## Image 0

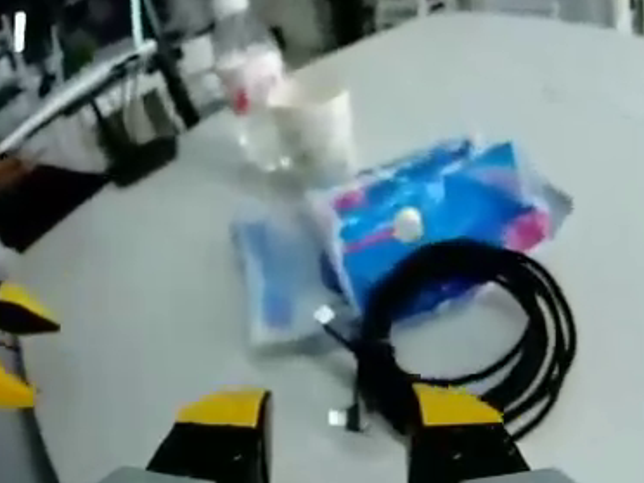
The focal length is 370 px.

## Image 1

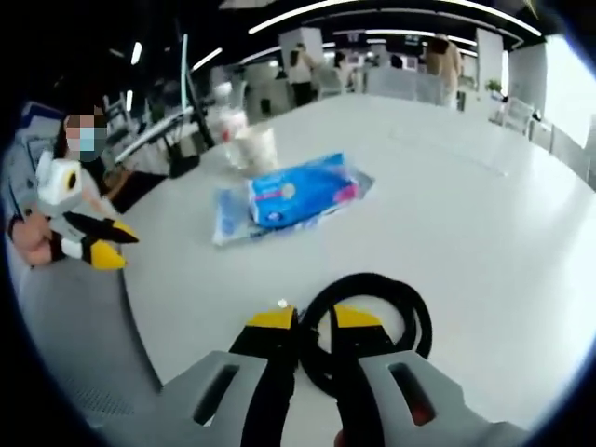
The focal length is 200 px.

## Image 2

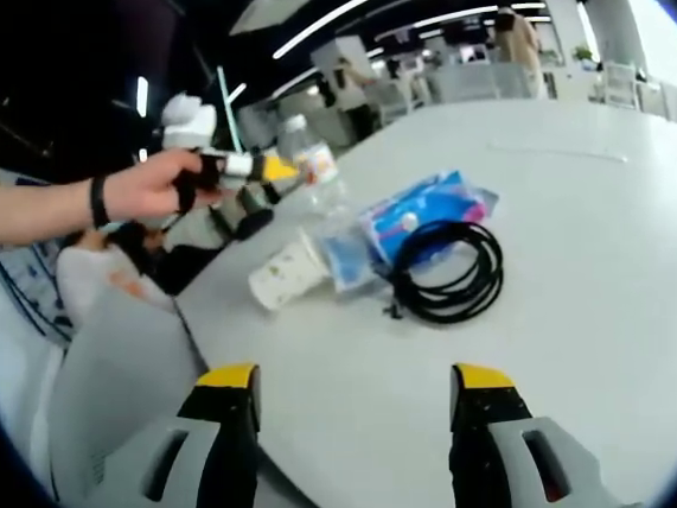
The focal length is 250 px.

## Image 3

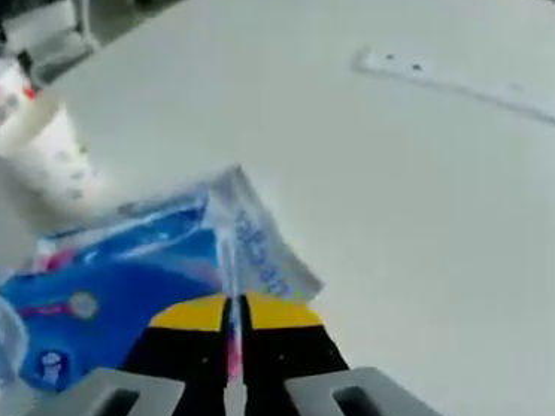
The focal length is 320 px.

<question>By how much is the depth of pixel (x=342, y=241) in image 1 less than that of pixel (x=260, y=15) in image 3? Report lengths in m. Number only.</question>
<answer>0.215</answer>
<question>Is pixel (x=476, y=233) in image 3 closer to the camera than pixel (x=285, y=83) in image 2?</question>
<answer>Yes</answer>
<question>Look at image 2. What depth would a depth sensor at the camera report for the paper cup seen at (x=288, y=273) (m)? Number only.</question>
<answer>0.257</answer>
